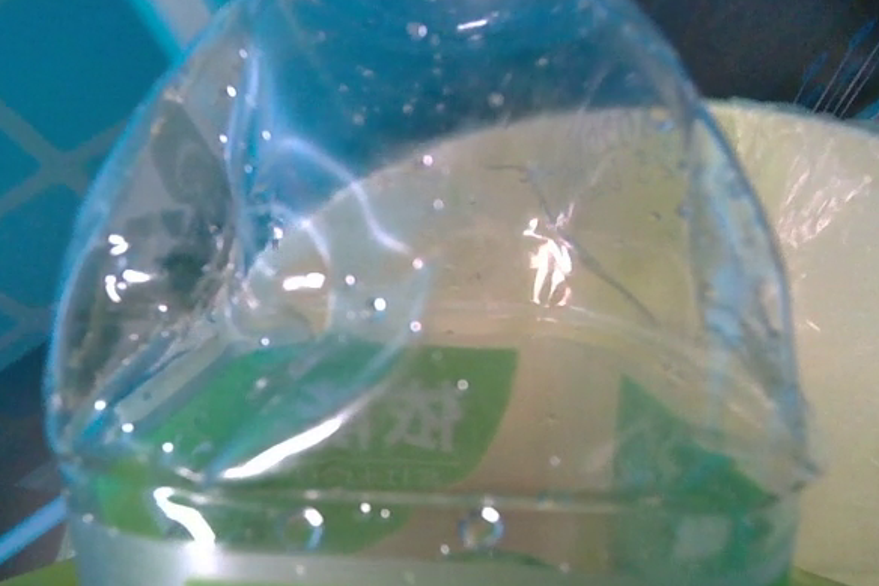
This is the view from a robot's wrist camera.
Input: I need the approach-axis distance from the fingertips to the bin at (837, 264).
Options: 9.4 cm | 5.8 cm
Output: 9.4 cm
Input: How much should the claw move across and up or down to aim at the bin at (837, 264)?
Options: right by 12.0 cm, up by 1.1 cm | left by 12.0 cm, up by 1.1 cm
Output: right by 12.0 cm, up by 1.1 cm
